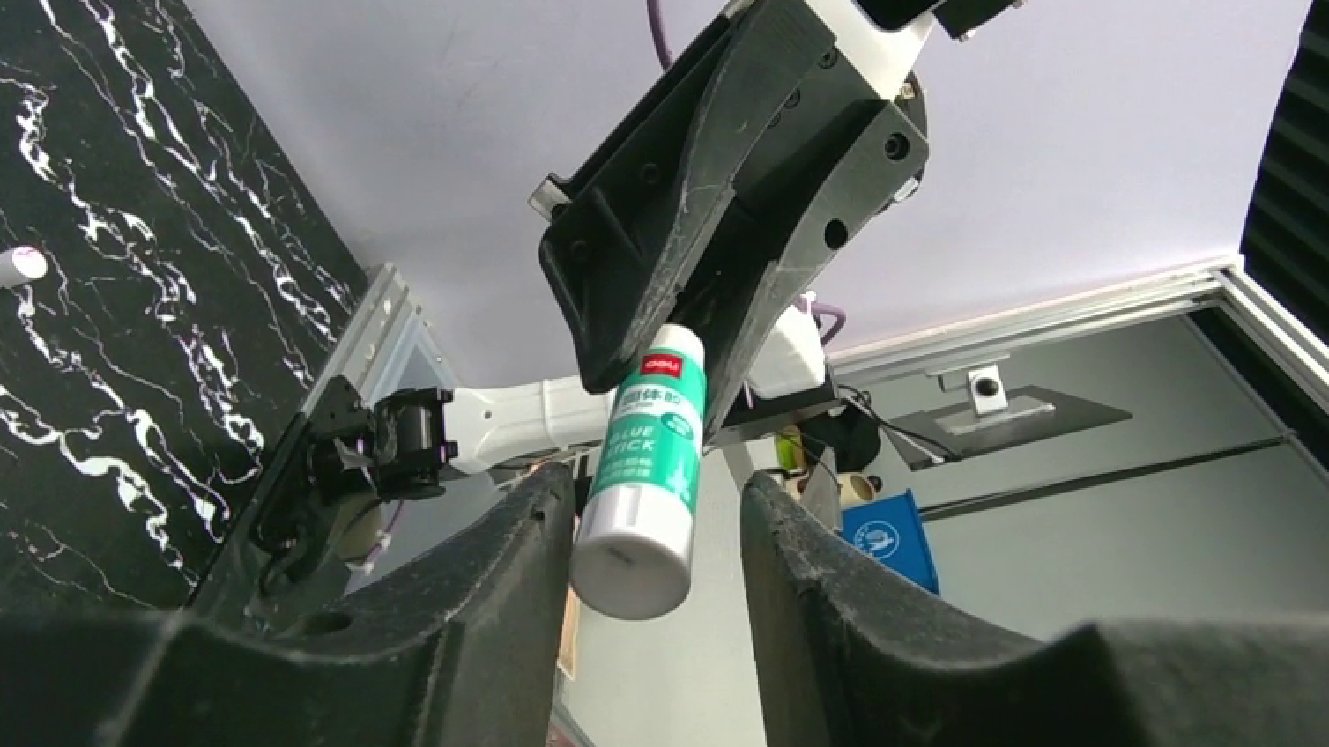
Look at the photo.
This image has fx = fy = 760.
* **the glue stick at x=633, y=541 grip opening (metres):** 0.017
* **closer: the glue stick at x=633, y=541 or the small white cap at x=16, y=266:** glue stick
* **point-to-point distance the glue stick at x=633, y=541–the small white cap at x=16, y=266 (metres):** 0.503
